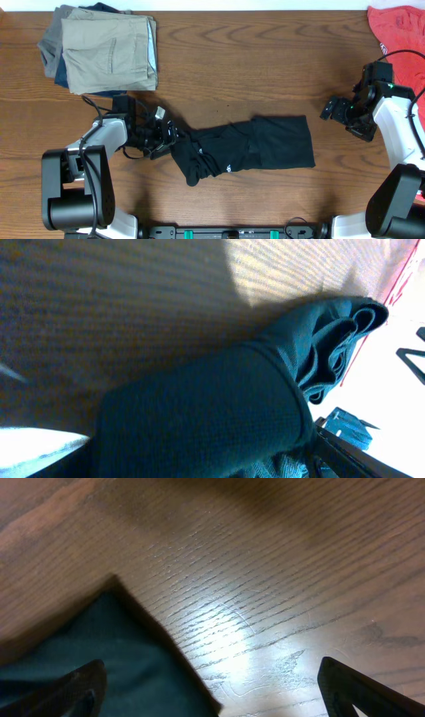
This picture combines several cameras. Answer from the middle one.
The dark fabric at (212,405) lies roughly 2.7 centimeters from the fingertips.
